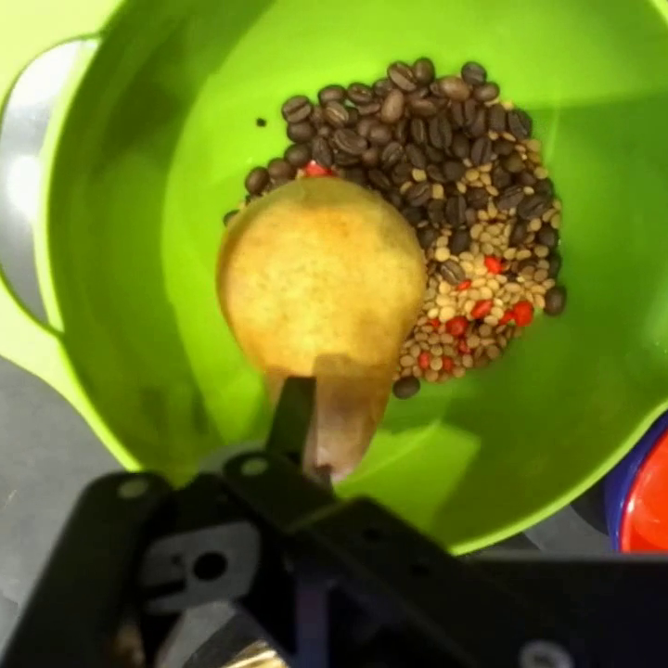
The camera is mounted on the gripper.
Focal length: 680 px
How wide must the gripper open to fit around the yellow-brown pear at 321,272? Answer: roughly 2.3 inches
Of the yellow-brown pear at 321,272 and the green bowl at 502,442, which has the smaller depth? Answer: the yellow-brown pear
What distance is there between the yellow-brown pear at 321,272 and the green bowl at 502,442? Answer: roughly 3.6 inches
